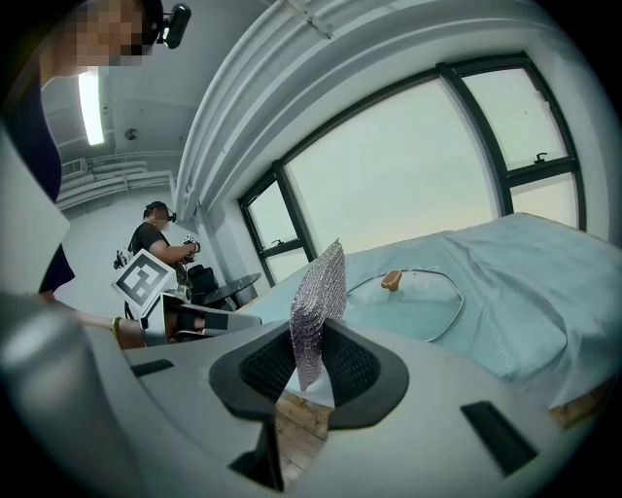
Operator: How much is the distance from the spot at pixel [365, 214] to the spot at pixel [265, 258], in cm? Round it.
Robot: My estimate is 155cm.
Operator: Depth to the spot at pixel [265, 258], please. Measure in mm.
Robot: 2145mm or so.
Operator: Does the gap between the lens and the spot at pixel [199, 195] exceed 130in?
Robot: No.
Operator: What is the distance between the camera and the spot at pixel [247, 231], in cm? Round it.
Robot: I'd estimate 208cm.
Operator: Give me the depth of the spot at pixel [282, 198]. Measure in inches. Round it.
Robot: The camera is 64in from the spot at pixel [282, 198].
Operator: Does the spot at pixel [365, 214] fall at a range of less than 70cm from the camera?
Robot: No.
